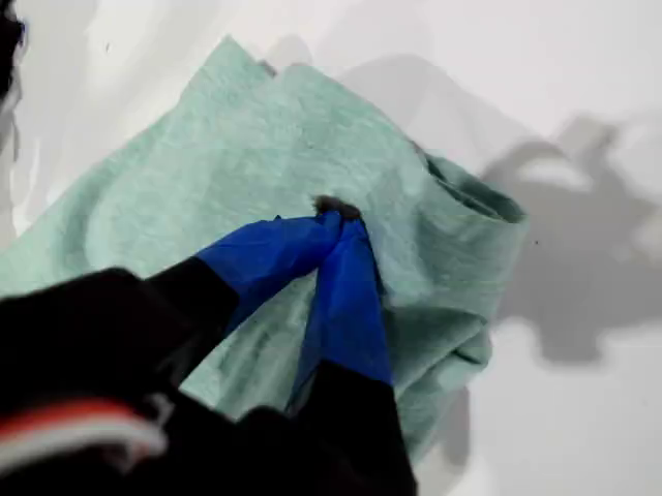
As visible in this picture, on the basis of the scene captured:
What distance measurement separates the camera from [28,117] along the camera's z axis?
13.18 inches

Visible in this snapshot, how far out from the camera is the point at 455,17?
0.201m

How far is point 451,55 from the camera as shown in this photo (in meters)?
0.199

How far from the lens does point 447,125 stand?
0.194m
